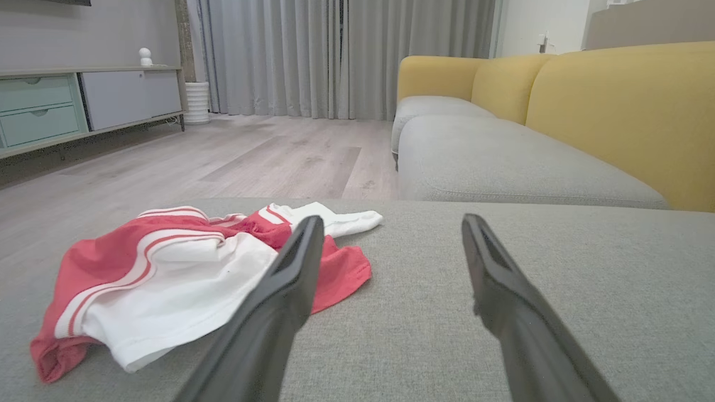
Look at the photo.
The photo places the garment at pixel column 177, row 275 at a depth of 0.27m.
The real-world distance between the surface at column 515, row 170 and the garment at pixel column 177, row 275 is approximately 0.70m.
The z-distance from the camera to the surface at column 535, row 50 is 2.29m.
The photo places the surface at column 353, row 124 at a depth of 3.46m.
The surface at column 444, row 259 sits 0.35m from the camera.
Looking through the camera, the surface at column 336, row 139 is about 2.78m away.
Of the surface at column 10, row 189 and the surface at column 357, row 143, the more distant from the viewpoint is the surface at column 357, row 143.
